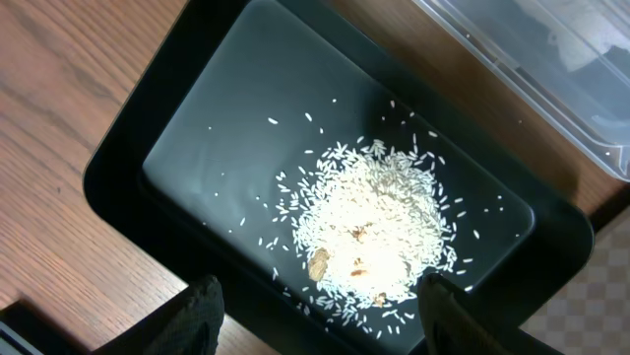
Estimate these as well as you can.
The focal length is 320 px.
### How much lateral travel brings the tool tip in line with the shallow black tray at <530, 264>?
Roughly 143 millimeters to the right for the shallow black tray at <530, 264>.

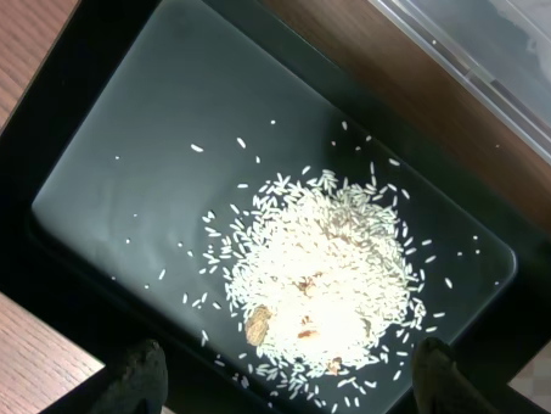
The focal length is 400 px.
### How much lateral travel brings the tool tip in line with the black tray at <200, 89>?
Roughly 45 millimeters to the left for the black tray at <200, 89>.

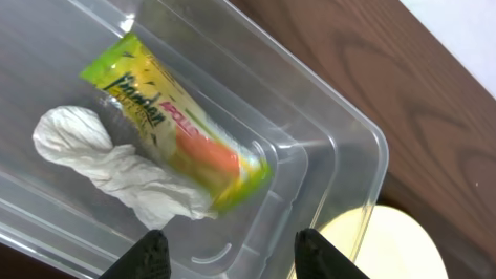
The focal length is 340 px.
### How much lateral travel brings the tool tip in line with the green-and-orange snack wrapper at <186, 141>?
Roughly 28 millimeters to the left for the green-and-orange snack wrapper at <186, 141>.

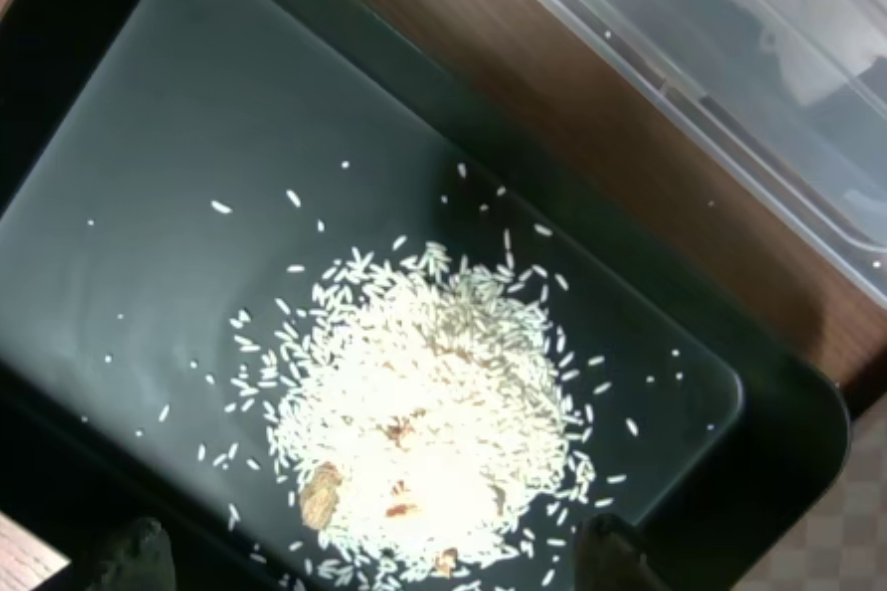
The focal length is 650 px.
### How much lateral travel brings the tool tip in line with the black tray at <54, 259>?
Roughly 108 millimeters to the left for the black tray at <54, 259>.

